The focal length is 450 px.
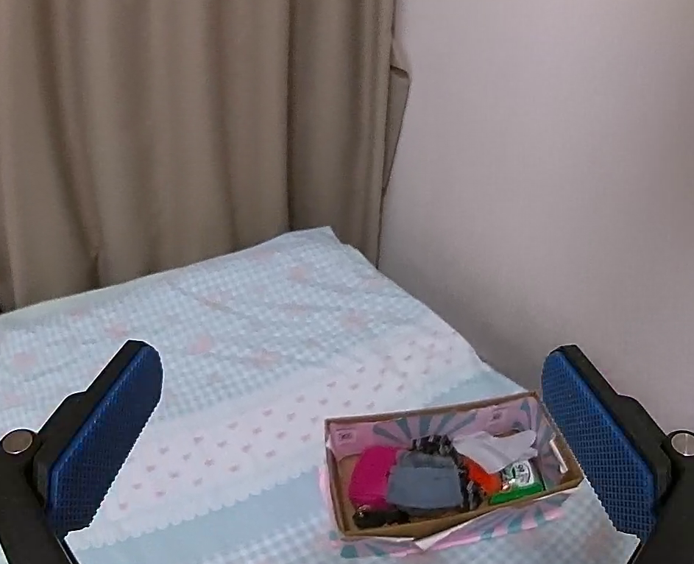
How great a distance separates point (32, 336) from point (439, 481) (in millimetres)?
792

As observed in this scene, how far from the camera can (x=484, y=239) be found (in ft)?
3.013

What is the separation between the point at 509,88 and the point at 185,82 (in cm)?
64.0

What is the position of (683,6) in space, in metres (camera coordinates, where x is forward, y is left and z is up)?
(0.402, -0.466, 0.357)

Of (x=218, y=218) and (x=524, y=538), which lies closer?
(x=524, y=538)

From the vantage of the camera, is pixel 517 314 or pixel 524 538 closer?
pixel 524 538

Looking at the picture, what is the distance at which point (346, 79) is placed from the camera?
3.284 ft

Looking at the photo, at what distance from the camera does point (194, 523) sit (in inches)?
21.89

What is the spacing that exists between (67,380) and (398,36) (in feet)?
3.372

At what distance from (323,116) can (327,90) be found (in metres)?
0.065

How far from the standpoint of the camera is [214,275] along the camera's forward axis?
969mm

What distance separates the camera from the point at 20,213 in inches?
29.78

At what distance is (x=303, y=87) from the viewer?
99.8 centimetres

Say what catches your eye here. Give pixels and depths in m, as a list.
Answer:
- light blue checked cover (220,342): 0.855 m
- white wall (648,99): 0.515 m
- white cloth (493,446): 0.598 m
- small open cardboard box (563,492): 0.507 m
- green packet (520,478): 0.573 m

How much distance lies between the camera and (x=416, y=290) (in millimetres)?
1182

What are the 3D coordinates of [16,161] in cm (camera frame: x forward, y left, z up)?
(70.9, 66.9, 21.8)

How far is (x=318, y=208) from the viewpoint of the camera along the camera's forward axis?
46.23 inches

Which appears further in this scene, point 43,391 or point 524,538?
point 43,391
